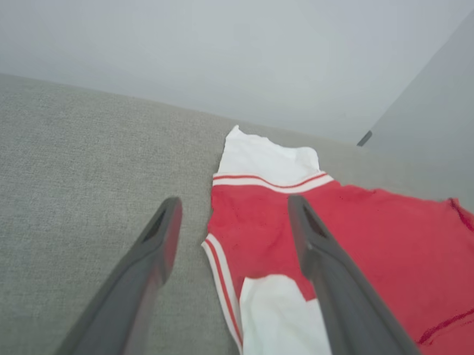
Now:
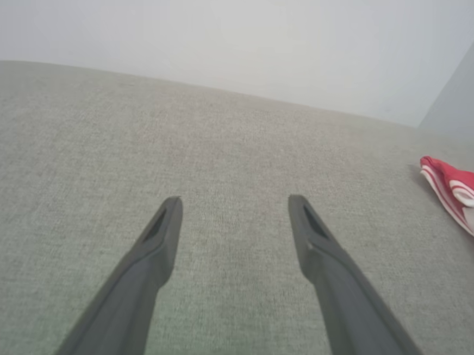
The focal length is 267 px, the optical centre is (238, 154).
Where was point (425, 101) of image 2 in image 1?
[374, 114]
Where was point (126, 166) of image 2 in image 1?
[54, 266]
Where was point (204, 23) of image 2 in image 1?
[154, 21]
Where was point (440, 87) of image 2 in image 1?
[389, 102]
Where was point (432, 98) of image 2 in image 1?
[381, 112]
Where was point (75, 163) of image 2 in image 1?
out of view
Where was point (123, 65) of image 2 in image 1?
[57, 60]
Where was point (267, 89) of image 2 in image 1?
[223, 94]
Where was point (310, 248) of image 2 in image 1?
on the gripper
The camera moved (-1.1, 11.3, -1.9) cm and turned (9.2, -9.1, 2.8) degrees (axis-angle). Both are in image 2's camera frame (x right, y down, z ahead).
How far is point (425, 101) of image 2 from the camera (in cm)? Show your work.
In image 1: (374, 114)
Lens distortion: small
Without the rotation = (374, 114) rotated by (-9.2, 9.1, -2.8) degrees = (429, 147)
Shift in y = 147 - 101 = 46 px
Pixels from centre = 147 - 154 = -7 px
Depth = (focal length * move down - pixels from centre * move ahead) / shift = (267 * 11.3 - (-7) * (-1.9)) / 46 = (3017.1 - 13.3) / 46 = 3003.8 / 46 = 65.3 cm
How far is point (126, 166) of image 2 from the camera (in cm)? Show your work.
In image 1: (54, 266)
Lens distortion: small
Without the rotation = (54, 266) rotated by (-9.2, 9.1, -2.8) degrees = (105, 315)
Shift in y = 315 - 166 = 149 px
Pixels from centre = 315 - 154 = 161 px
Depth = (focal length * move down - pixels from centre * move ahead) / shift = (267 * 11.3 - 161 * (-1.9)) / 149 = (3017.1 - (-305.9)) / 149 = 3323 / 149 = 22.3 cm
